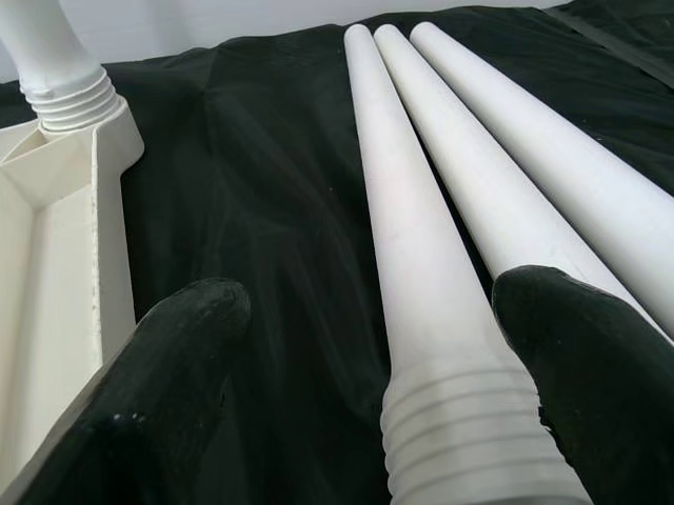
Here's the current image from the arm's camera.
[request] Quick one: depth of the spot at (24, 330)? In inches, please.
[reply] 8.2 in
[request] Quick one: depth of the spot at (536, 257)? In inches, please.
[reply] 6.3 in
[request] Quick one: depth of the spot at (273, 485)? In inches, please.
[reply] 5.9 in
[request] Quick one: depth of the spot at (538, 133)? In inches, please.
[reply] 8.7 in
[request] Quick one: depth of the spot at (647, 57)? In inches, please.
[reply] 13.2 in
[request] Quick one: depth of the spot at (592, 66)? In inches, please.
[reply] 13.4 in
